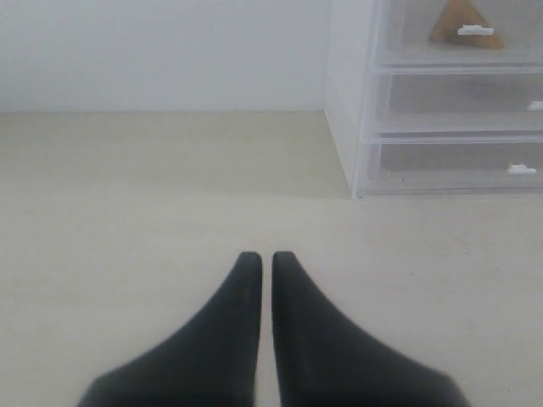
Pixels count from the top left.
Q1. what's the real distance point 129,230 to point 129,23
[centimeters] Answer in JSON.
A1. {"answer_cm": 31.6}

Q2. camera to point 129,23 distance pls
[centimeters] Answer in JSON.
A2. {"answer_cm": 57.6}

Q3. From this vantage point, how far off is point 193,350? [centimeters] Answer in JSON.
A3. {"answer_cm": 6.4}

Q4. whats closer to the camera point 129,230 or point 35,175
Answer in JSON.
A4. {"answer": "point 129,230"}

Q5. Seen from the camera, which is farther off, point 407,201 or point 281,19? Answer in JSON.
A5. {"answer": "point 281,19"}

Q6. what depth is point 142,236 at
[centimeters] Answer in JSON.
A6. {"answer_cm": 40.6}

